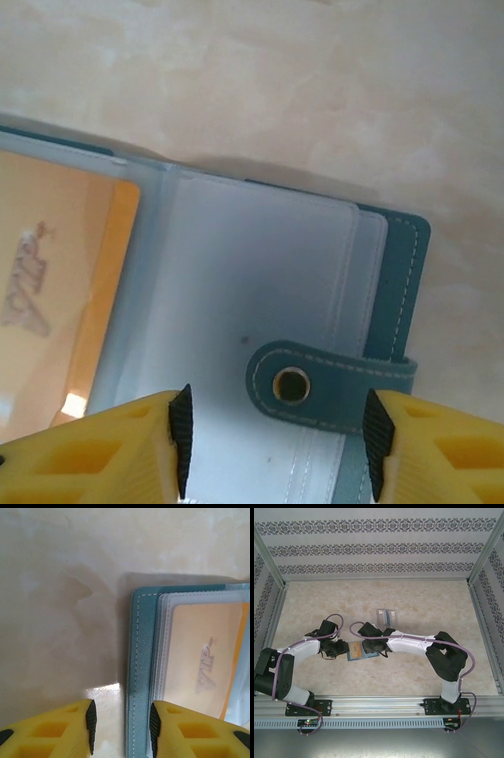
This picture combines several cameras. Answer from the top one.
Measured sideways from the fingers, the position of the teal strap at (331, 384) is 15mm to the right.
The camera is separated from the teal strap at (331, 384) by 116mm.
